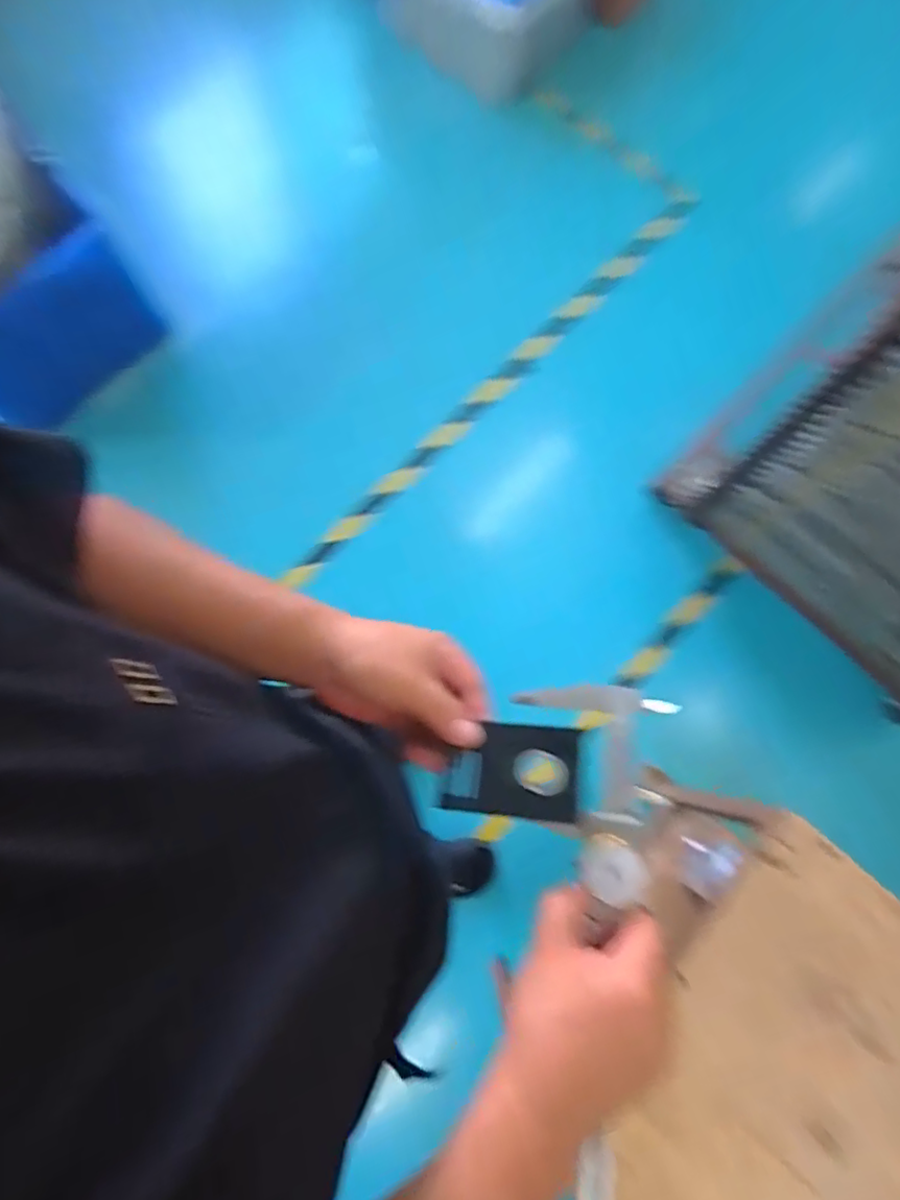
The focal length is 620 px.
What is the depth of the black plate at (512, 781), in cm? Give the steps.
Edges: (440, 779), (579, 778)
True size: about 8.6 cm
Size in the image = sqrt((579 - 440)^2 + (779 - 778)^2) = 139 px
Distance from the camera = focal length * true size / size in the image = 620 * 8.6 / 139 = 38.4 cm
